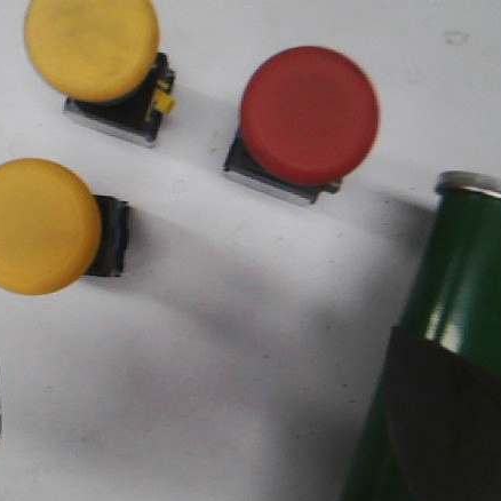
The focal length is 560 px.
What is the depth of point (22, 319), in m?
0.231
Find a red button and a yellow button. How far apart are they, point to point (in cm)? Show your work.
Red button: at (309, 113), depth ≈ 15.4 cm
Yellow button: at (32, 223), depth ≈ 15.5 cm
Offset across the image ≈ 8.2 cm
Depth offset = 15.5 - 15.4 = 0.1 cm
Total distance = √(offset across the image² + depth offset²) = √(8.2² + 0.1²) = 8.2 cm
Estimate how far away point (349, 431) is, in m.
0.224
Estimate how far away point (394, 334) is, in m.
0.107
